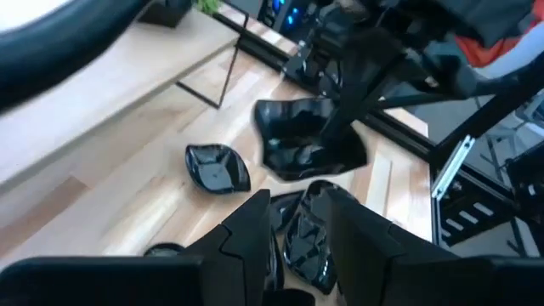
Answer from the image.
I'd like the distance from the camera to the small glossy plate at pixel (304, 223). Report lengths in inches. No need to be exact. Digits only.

16

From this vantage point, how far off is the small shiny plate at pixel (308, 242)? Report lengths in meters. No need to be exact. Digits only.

0.37

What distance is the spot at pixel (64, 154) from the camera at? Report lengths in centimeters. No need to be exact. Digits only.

21

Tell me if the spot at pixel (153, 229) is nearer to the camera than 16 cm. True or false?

False

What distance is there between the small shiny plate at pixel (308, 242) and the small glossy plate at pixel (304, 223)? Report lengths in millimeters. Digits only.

30

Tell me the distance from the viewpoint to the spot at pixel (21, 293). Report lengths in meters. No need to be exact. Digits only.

0.04

